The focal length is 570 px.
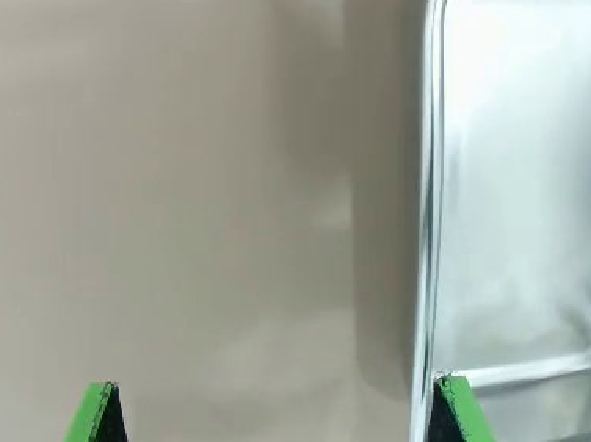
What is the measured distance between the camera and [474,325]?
213mm

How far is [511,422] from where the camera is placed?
21.7cm

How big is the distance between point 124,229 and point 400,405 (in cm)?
13.4

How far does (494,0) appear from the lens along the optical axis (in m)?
0.16

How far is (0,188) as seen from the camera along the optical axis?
17.7cm

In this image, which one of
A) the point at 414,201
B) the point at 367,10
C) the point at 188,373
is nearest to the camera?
the point at 367,10

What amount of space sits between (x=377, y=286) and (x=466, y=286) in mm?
35

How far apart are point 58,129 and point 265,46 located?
7.1 cm

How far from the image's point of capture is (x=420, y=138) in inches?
6.95

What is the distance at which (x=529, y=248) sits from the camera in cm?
20.0

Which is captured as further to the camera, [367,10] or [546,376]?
[546,376]

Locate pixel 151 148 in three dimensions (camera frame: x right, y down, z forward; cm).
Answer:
(-4.6, -2.3, 17.5)

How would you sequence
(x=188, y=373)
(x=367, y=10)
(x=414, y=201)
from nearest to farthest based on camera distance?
(x=367, y=10), (x=414, y=201), (x=188, y=373)

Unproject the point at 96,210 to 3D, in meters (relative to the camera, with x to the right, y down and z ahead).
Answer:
(-0.067, -0.004, 0.183)

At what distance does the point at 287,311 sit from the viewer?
0.20m

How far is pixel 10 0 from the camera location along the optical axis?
0.15m

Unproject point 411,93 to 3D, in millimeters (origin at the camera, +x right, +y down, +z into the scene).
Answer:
(37, -40, 173)

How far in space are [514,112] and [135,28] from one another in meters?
0.12

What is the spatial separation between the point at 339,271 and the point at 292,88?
0.07 m

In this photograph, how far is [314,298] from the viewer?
203mm

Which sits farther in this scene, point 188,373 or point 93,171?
point 188,373

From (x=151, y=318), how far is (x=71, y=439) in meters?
0.10

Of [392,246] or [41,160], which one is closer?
[41,160]
